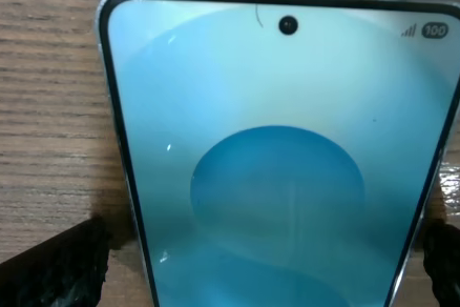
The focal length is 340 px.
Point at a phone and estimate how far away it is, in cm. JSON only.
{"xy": [287, 91], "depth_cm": 6.6}
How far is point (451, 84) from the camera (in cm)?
6.5
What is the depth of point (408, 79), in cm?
6.4
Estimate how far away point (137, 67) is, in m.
0.06
